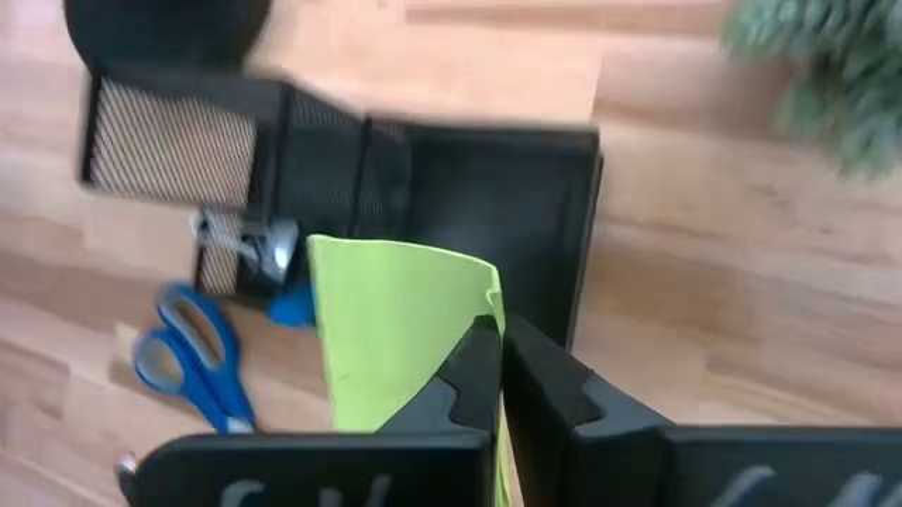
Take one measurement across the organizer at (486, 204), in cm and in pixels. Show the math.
Actual size ~ 22.0 cm
Edges: (83, 159), (588, 238)
Size in pixels = sqrt((588 - 83)**2 + (238 - 159)**2) = 511 px
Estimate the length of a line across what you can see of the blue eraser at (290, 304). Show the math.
Actual size ~ 1.7 cm
Edges: (289, 290), (292, 325)
Size in pixels = sqrt((292 - 289)**2 + (325 - 290)**2) = 35 px
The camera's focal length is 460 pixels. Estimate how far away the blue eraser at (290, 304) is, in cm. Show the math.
Depth = focal length * actual size / size in pixels = 460 * 1.7 / 35 = 22.3 cm
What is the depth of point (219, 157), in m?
0.21
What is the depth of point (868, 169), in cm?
18.5
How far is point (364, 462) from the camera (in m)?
0.04
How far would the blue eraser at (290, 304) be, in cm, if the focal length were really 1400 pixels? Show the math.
Depth = focal length * actual size / size in pixels = 1400 * 1.7 / 35 = 68.0 cm
